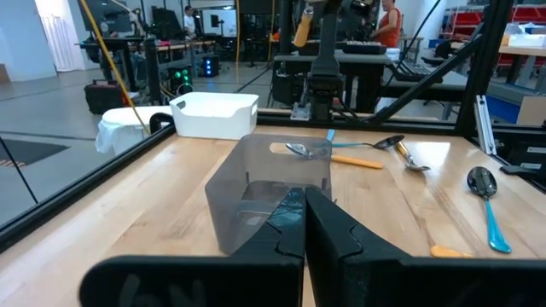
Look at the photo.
<question>what's the side-to-side gap from the fingers to the light-blue handle near column 499, row 246
Roughly is fine. Say it as you would aloud.</question>
<answer>Right twenty-six centimetres.</answer>
<question>what's the side-to-side gap from the fingers to the grey container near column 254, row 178
Roughly is fine. Say it as you would aloud.</question>
<answer>Left five centimetres.</answer>
<question>Teleop question: on the wrist feed, do I drive up or down to aim at the light-blue handle near column 499, row 246?</question>
<answer>Down.</answer>
